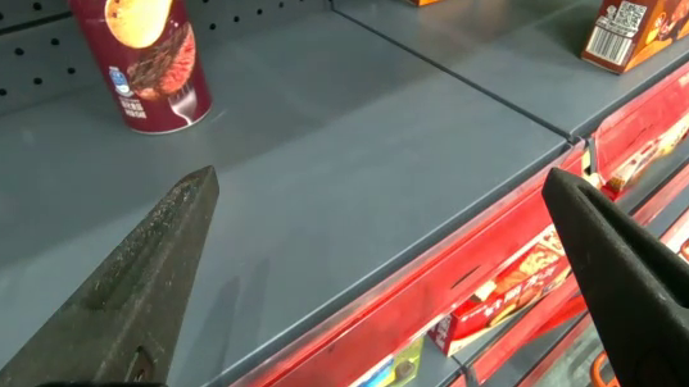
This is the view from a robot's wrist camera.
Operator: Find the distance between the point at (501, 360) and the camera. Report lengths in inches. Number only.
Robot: 25.3
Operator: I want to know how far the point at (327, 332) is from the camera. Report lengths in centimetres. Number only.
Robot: 19.8
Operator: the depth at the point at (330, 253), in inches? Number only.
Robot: 8.8
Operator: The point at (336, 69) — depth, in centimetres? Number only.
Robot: 33.3
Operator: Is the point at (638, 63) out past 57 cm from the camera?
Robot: no
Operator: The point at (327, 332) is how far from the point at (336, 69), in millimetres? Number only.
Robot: 212
